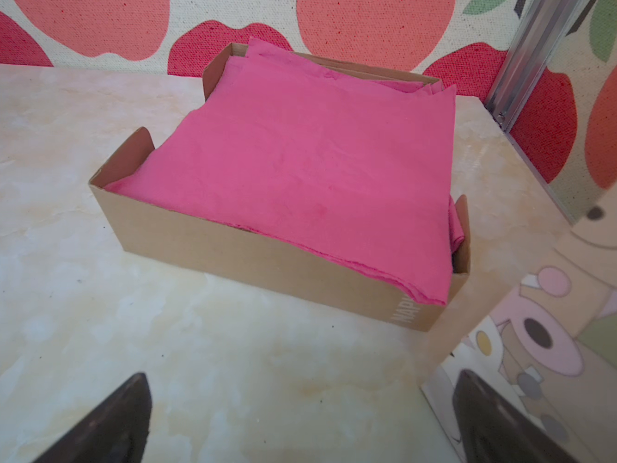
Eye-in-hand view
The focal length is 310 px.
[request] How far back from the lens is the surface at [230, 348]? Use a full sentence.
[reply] The distance from the camera to the surface at [230, 348] is 7.0 inches.
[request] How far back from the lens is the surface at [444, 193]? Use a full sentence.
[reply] The distance from the camera to the surface at [444, 193] is 7.9 inches.
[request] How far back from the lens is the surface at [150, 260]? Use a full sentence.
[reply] The distance from the camera to the surface at [150, 260] is 8.2 inches.
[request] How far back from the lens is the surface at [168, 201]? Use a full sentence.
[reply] The distance from the camera to the surface at [168, 201] is 7.1 inches.
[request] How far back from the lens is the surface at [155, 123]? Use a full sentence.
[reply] The distance from the camera to the surface at [155, 123] is 12.0 inches.
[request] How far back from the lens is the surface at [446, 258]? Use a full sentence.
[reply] The distance from the camera to the surface at [446, 258] is 6.0 inches.
